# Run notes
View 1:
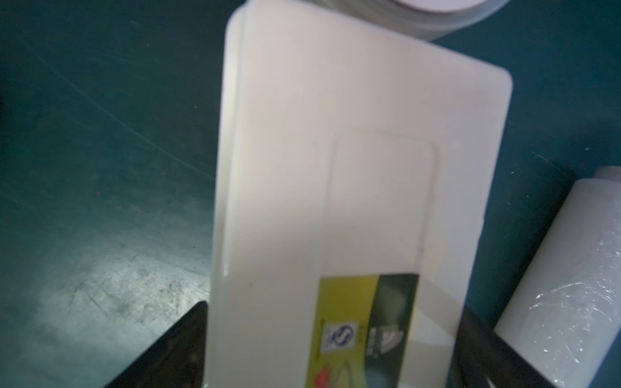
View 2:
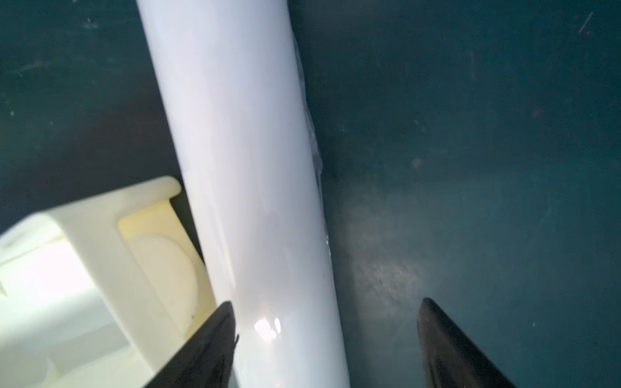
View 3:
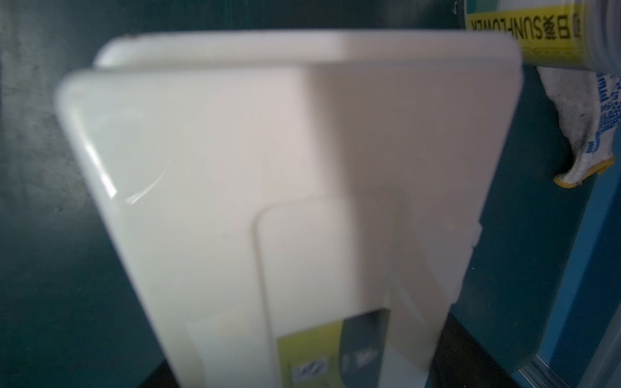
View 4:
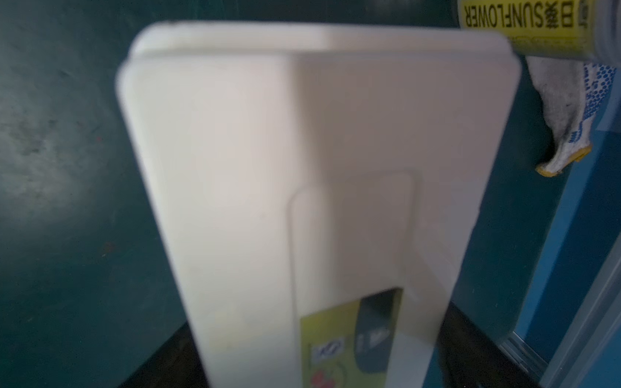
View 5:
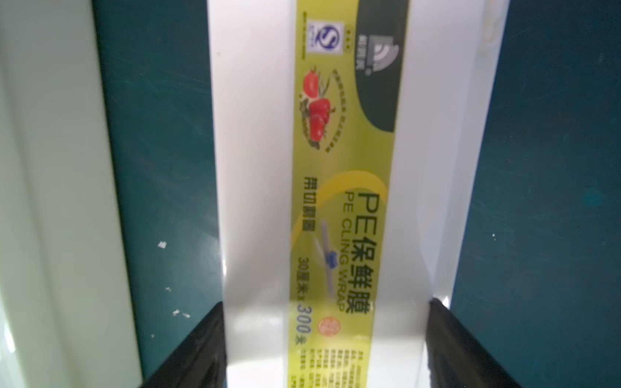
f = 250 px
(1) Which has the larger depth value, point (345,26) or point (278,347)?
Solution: point (278,347)
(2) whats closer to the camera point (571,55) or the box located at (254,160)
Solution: the box located at (254,160)
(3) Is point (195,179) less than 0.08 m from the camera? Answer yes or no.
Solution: no
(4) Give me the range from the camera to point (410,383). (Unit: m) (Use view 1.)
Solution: 0.083 m
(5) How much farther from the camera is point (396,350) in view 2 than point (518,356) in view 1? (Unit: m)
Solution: 0.094 m
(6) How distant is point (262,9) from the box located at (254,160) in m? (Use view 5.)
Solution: 0.039 m
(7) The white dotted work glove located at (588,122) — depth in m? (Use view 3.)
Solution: 0.193 m
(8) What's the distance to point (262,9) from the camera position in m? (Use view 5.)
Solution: 0.065 m
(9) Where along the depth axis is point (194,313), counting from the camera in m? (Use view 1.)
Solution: 0.087 m
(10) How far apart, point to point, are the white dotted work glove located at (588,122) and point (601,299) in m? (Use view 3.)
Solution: 0.260 m
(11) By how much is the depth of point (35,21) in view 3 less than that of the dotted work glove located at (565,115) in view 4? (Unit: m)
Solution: 0.094 m
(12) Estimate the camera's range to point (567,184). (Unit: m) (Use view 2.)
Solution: 0.121 m
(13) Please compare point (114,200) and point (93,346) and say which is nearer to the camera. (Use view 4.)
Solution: point (114,200)
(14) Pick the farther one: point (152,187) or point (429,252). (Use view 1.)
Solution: point (152,187)
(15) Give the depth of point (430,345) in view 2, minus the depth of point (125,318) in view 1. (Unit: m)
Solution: -0.058 m
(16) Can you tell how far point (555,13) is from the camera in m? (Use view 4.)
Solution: 0.103 m
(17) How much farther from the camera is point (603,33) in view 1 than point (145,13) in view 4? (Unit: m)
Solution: 0.075 m
